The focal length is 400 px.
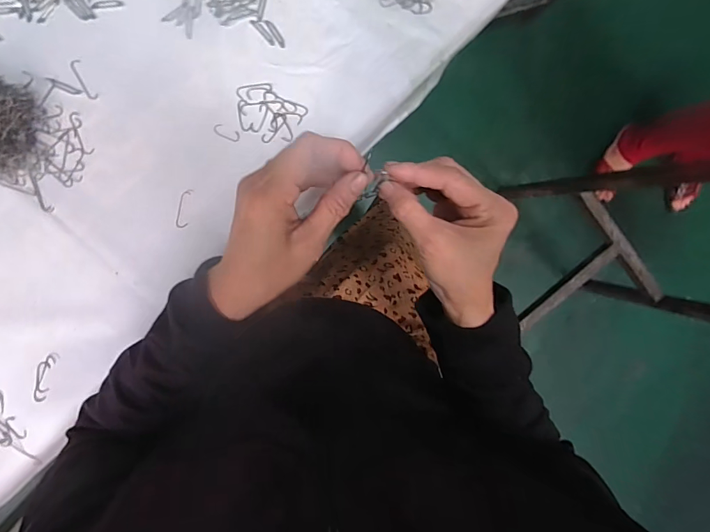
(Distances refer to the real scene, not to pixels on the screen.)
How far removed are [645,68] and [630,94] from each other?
0.068 m

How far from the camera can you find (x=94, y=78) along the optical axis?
15.74 inches

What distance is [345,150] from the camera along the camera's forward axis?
9.32 inches

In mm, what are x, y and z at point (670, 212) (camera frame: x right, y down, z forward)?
(1009, -173, 1422)

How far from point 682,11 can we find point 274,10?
154.8 centimetres

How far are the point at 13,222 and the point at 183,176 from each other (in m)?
0.191

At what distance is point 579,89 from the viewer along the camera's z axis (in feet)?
4.229

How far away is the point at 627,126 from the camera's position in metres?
1.274

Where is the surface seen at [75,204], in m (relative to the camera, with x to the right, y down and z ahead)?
(-0.309, -0.068, 0.408)

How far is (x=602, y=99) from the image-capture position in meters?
1.280

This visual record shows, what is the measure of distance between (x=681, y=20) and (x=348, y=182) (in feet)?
5.532

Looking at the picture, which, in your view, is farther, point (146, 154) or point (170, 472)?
point (146, 154)

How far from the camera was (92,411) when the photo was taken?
303mm

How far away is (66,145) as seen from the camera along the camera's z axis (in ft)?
1.312

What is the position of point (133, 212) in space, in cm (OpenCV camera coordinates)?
(-24.7, -5.9, 41.8)

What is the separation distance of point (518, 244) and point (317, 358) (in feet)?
3.921

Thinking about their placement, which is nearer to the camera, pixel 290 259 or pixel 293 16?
pixel 290 259

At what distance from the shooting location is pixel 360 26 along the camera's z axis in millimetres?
436

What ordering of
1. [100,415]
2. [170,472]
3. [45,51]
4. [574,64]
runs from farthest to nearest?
[574,64] → [45,51] → [100,415] → [170,472]

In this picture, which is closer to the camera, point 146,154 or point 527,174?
point 146,154

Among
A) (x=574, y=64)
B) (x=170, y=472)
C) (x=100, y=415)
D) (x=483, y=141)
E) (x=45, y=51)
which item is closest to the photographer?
(x=170, y=472)

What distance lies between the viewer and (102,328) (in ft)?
1.390

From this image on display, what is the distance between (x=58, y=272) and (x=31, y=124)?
16.0cm
